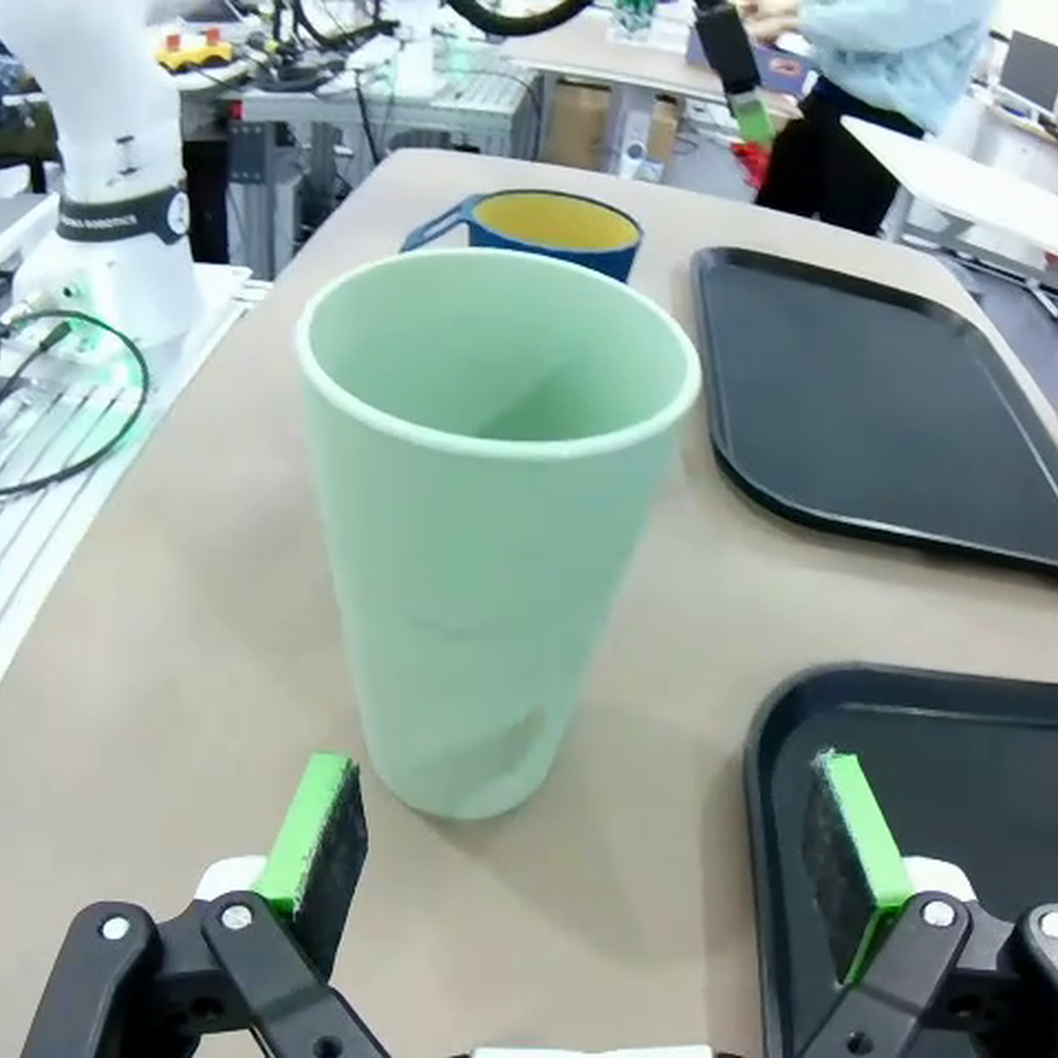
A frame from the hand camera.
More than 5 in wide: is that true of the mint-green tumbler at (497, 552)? No
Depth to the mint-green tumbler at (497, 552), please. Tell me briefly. The depth of the mint-green tumbler at (497, 552) is 15.7 cm.
